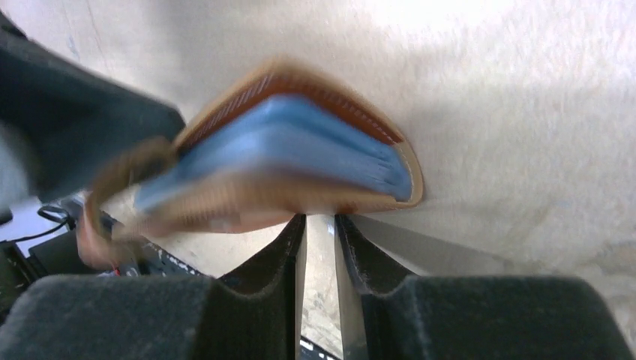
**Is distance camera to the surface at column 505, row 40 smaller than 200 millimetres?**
Yes

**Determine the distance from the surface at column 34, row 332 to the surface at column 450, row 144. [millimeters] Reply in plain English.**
108 millimetres

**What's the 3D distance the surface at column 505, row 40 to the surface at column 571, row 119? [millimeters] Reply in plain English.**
The distance is about 28 millimetres.

